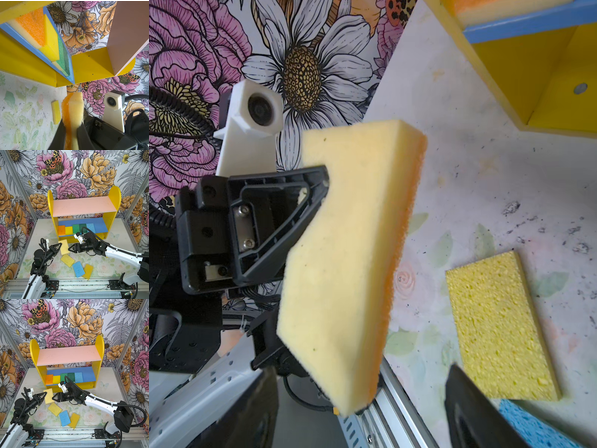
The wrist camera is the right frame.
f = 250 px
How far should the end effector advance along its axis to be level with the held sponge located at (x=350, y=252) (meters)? 0.035 meters
